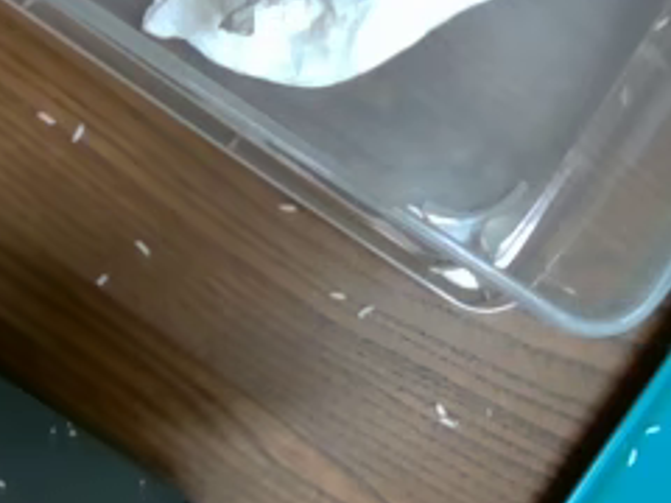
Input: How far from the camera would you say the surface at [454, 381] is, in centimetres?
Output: 33.5 centimeters
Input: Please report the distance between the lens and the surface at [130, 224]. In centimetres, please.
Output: 32.0 centimeters
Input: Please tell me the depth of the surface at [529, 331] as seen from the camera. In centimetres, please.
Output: 33.8 centimeters
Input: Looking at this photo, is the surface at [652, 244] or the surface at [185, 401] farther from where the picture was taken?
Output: the surface at [185, 401]
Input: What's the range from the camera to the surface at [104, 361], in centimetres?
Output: 32.1 centimeters
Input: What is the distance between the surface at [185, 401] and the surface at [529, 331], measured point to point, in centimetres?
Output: 12.9 centimeters
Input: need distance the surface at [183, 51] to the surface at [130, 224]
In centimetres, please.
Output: 6.3 centimeters
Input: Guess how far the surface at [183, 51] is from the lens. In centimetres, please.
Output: 31.7 centimeters
